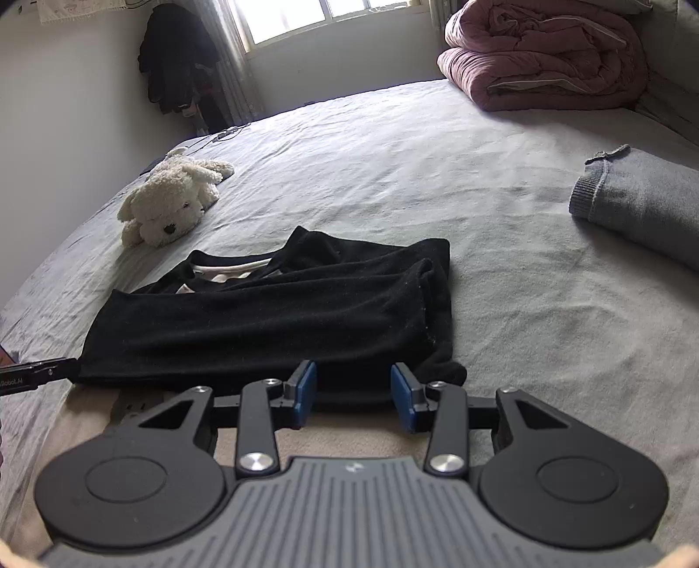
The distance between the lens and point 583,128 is 0.419 m.
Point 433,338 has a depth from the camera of 0.183 m.
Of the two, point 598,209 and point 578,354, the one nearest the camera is point 578,354.
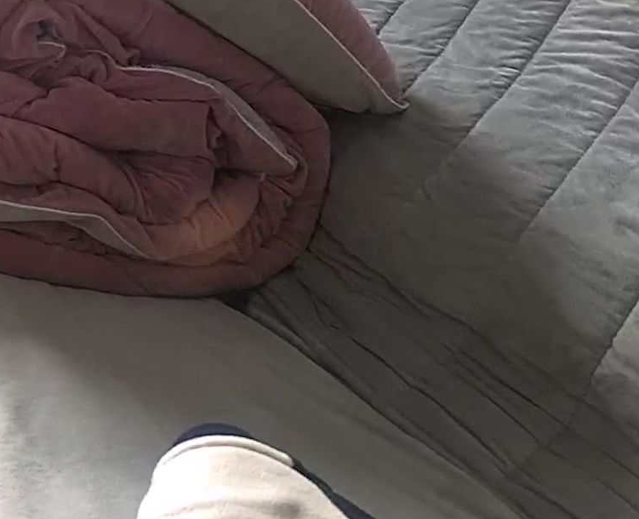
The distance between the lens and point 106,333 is 0.499 m.
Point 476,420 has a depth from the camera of 0.533 m.
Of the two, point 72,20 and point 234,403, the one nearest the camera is point 234,403.
